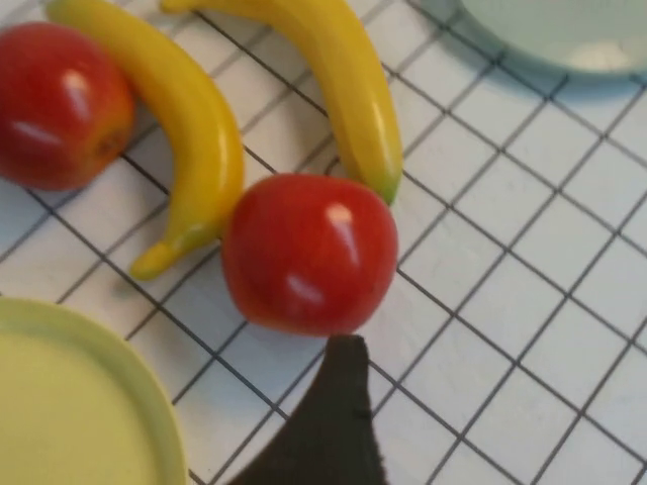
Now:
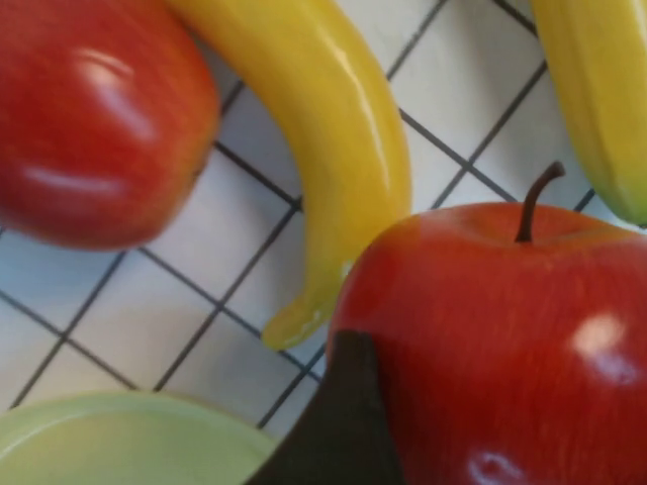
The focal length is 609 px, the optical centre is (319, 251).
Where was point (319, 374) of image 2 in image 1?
[169, 310]
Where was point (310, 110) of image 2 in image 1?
[178, 118]
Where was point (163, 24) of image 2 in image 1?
[100, 57]
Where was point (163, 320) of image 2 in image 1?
[61, 266]
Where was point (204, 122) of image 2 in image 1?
[113, 108]
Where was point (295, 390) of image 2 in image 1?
[149, 321]
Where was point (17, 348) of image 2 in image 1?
out of view
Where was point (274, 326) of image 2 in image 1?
[139, 261]
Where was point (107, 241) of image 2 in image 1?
[39, 164]
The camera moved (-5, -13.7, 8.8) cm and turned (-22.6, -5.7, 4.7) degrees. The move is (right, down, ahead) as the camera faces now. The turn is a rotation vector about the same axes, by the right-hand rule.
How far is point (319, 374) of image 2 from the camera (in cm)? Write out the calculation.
Match in image 1: (169, 310)
Lens distortion: small
With the camera's turn undone = (169, 310) rotated by (22.6, 5.7, -4.7) degrees = (224, 76)
Parallax in y = 76 − 374 = -298 px
Pixels from centre = 76 − 251 = -175 px
Depth = (focal length × move down − pixels from centre × move ahead) ÷ parallax = (609 × (-13.7) − (-175) × 8.8) ÷ (-298) = (-8343.3 − (-1540)) ÷ (-298) = -6803.3 ÷ (-298) = 22.8 cm
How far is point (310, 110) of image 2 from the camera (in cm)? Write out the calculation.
Match in image 1: (178, 118)
Lens distortion: small
With the camera's turn undone = (178, 118) rotated by (22.6, 5.7, -4.7) degrees = (198, -155)
Parallax in y = -155 − 110 = -265 px
Pixels from centre = -155 − 251 = -406 px
Depth = (focal length × move down − pixels from centre × move ahead) ÷ parallax = (609 × (-13.7) − (-406) × 8.8) ÷ (-265) = (-8343.3 − (-3572.8)) ÷ (-265) = -4770.5 ÷ (-265) = 18.0 cm
